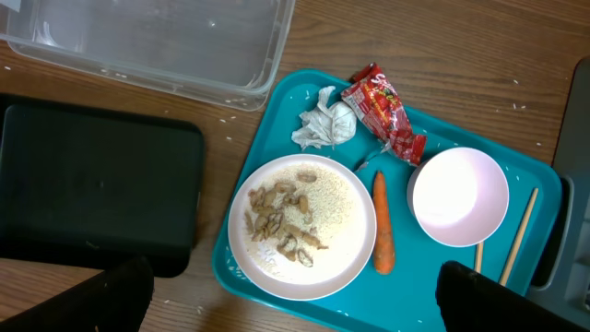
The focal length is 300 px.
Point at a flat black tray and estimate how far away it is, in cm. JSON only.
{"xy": [92, 184], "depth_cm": 37.7}
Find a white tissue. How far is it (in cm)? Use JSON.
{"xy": [323, 124], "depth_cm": 35.9}
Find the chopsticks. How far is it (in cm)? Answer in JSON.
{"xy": [519, 236], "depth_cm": 40.7}
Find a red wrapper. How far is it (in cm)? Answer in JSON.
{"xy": [383, 115], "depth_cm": 36.4}
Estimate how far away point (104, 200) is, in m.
0.379
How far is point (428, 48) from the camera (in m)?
0.396
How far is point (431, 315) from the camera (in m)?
0.411
